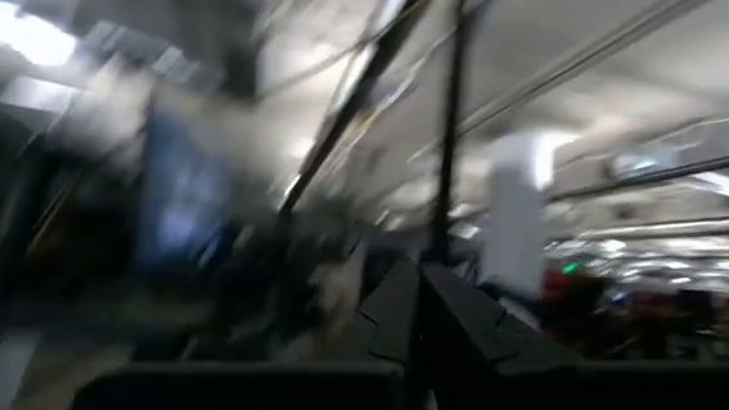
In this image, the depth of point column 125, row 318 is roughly 39 inches.
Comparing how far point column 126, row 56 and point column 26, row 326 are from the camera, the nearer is point column 26, row 326.
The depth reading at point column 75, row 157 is 43 inches.
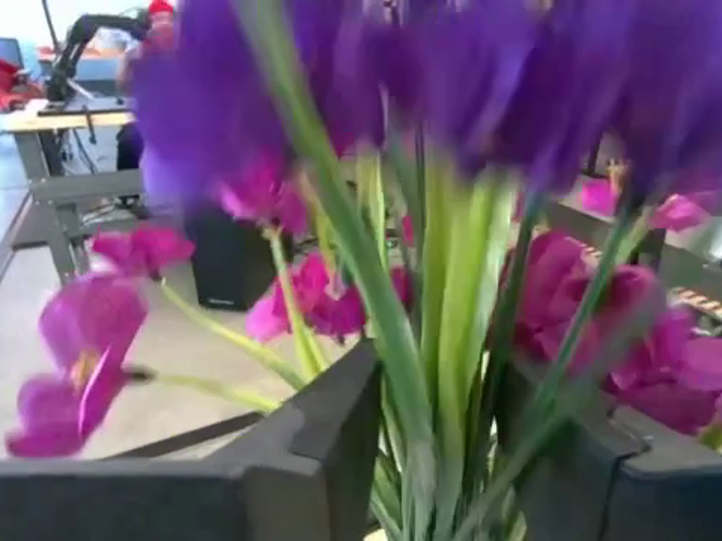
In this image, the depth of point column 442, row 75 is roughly 3 inches.
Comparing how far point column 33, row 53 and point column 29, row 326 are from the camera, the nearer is point column 29, row 326.
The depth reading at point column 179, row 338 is 81 inches.
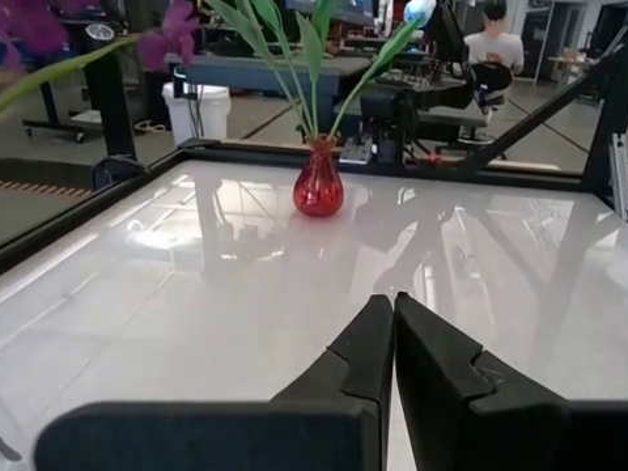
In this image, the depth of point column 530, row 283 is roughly 17 inches.
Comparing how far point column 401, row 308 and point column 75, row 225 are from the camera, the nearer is point column 401, row 308.
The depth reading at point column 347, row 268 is 18 inches.
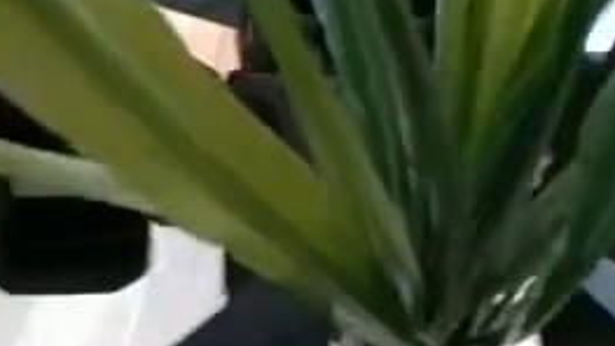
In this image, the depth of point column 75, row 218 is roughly 7 inches.
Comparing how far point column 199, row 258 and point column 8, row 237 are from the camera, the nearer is point column 8, row 237.
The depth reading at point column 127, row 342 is 19 inches.
